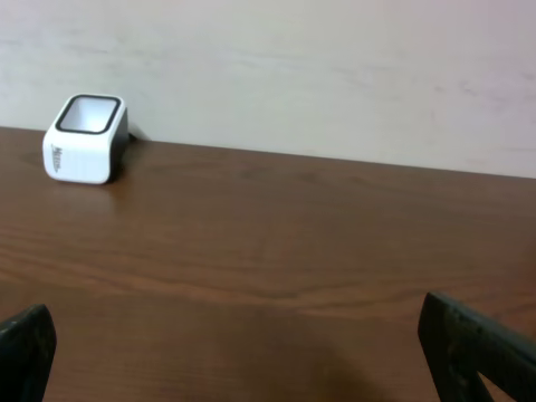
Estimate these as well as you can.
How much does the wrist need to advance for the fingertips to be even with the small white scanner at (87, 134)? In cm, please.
Roughly 38 centimeters.
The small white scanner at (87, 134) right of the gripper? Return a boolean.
False
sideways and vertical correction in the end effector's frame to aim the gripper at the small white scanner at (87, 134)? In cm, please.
18 centimeters to the left; 4 centimeters down.
